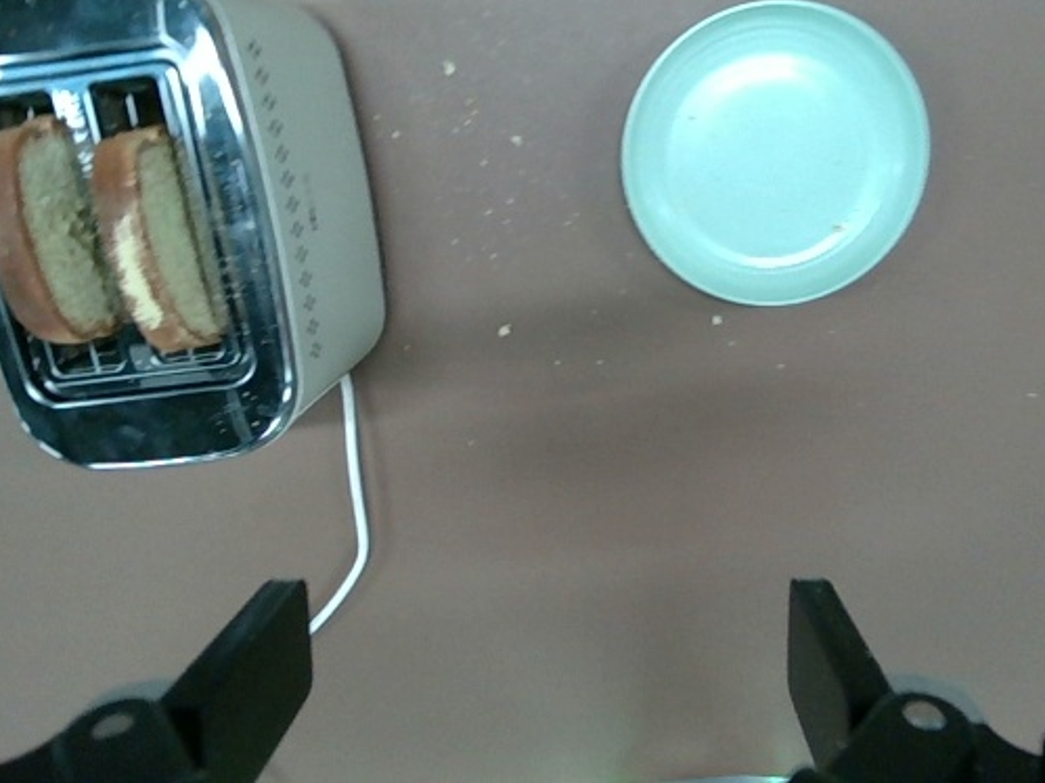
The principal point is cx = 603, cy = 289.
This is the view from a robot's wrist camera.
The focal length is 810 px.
Q: Estimate the camera-relative 3D coordinates of the toaster. Units: centimetres. Axes: x right, y down, z forward.
A: [-22.6, -11.2, 36.8]
Q: Estimate the camera-relative 3D coordinates of the slice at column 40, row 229. Units: centimetres. Axes: x right, y down, z forward.
A: [-24.8, -2.7, 35.5]
